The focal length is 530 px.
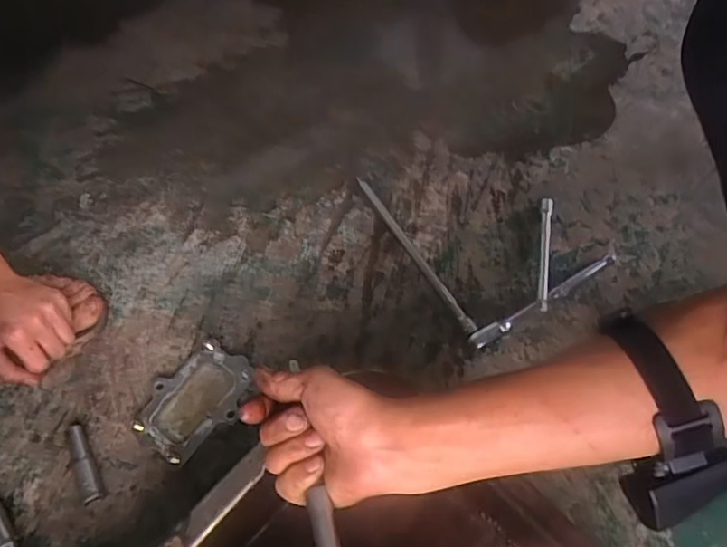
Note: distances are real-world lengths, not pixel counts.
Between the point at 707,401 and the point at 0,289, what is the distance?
1.976ft

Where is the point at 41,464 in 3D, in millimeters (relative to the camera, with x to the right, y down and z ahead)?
(-329, 194, 541)

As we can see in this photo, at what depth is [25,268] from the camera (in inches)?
25.50

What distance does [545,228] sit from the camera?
1.963ft

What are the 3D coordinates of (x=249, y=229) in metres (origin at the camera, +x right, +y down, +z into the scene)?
(-0.141, -0.054, 0.653)

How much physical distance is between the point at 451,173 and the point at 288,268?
0.24 metres

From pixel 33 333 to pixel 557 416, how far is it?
47.6cm

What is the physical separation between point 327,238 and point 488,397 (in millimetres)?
353

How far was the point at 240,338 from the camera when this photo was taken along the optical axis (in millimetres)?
586

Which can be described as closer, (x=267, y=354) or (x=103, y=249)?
(x=267, y=354)

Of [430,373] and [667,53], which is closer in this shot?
[430,373]

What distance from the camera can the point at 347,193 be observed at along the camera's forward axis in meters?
0.67

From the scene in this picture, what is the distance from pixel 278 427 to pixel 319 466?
0.04m

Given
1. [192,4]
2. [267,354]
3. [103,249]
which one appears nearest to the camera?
[267,354]

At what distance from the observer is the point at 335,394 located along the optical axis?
35.2cm

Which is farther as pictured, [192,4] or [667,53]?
[192,4]

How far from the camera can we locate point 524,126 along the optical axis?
693mm

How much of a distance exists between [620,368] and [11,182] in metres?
0.75

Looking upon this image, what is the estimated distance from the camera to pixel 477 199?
649mm

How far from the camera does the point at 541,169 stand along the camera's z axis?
657mm

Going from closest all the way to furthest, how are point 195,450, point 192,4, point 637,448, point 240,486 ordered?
point 637,448 → point 240,486 → point 195,450 → point 192,4

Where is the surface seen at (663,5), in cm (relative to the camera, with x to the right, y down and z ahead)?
(43.8, -39.0, 77.5)

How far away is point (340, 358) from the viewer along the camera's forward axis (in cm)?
56.8
